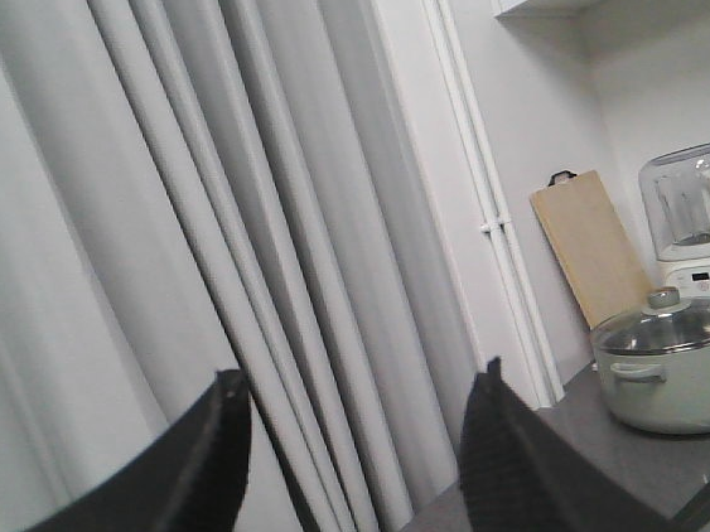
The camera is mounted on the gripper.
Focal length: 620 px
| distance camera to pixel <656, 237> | 137.6 cm |
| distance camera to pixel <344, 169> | 98.2 cm |
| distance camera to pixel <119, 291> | 73.2 cm |
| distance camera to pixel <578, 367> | 129.0 cm |
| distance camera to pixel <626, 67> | 154.1 cm |
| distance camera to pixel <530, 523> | 8.2 cm |
